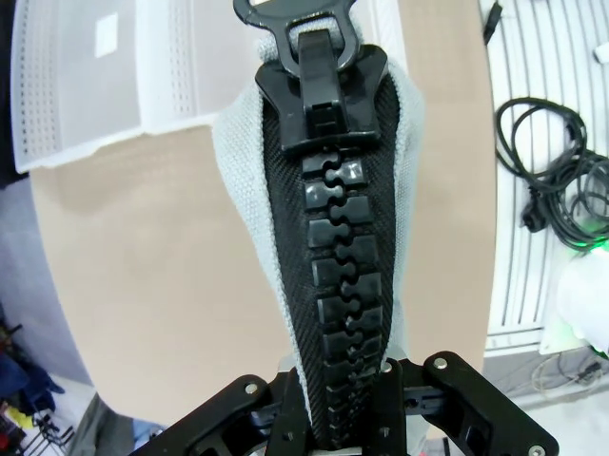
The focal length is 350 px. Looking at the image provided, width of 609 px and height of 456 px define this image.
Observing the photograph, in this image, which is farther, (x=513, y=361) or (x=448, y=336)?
(x=513, y=361)

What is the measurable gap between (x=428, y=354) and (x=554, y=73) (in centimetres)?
42.3

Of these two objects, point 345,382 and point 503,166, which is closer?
point 345,382

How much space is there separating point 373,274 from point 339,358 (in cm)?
2.2

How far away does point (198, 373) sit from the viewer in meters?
0.42

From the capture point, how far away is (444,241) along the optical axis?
12.81 inches

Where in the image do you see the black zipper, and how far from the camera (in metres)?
[333, 257], 0.076 metres

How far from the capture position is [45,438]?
2.00 meters

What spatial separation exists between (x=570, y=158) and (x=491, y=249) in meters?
0.23

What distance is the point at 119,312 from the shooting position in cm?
41.9

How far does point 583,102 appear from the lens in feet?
1.18

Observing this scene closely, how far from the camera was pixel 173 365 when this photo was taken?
428mm

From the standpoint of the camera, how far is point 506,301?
0.47m

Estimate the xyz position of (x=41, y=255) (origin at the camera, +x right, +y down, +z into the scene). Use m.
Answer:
(-1.555, 0.127, 1.610)

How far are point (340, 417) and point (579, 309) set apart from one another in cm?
51.2

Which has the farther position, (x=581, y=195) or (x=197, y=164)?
(x=581, y=195)

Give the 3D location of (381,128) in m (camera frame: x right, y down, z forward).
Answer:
(0.019, -0.026, 0.081)

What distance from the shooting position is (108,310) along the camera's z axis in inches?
16.64
